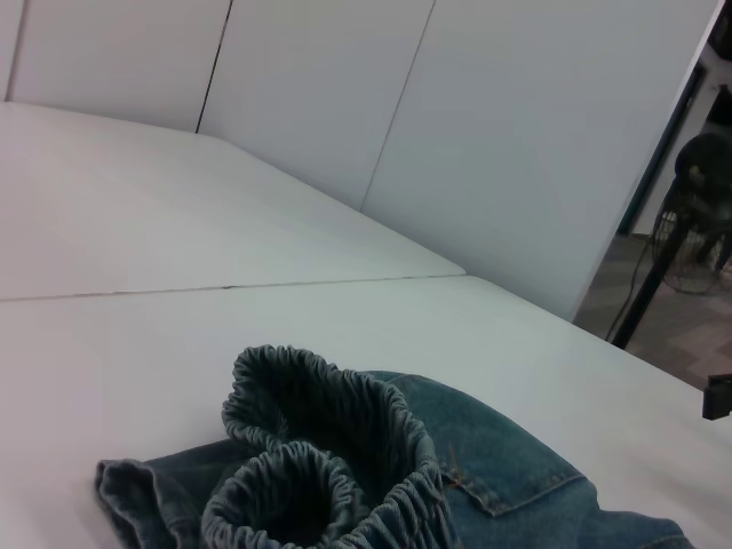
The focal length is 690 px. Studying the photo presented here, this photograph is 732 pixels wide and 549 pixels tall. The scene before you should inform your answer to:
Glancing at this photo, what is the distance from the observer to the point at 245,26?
4.112 ft

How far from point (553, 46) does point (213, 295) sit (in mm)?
640

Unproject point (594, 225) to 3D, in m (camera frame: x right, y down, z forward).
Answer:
(0.319, -0.072, 0.950)

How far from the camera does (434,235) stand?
108.1 centimetres

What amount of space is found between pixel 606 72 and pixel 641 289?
92.0 cm

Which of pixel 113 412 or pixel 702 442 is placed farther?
pixel 702 442

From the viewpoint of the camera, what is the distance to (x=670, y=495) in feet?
1.758

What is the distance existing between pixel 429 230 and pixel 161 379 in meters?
0.701

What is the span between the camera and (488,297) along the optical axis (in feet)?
2.994

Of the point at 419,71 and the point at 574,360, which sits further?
the point at 419,71

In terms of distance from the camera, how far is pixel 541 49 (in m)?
0.983

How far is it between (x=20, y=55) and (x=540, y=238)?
0.776m

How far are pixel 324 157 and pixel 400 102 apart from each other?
16.8 centimetres

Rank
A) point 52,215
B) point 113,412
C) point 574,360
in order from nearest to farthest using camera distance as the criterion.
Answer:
point 113,412 < point 52,215 < point 574,360

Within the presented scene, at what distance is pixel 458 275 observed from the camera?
97.6 cm

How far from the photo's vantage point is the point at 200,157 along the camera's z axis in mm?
1128

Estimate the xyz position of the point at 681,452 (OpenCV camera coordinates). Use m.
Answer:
(0.288, 0.155, 0.630)

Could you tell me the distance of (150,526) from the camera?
0.989ft

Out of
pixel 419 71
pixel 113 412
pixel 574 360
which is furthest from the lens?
pixel 419 71

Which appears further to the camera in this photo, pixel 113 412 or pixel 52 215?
pixel 52 215

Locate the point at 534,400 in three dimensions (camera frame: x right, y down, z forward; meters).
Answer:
(0.157, 0.109, 0.624)

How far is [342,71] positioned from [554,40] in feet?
1.171

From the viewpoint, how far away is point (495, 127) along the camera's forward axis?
3.356 ft
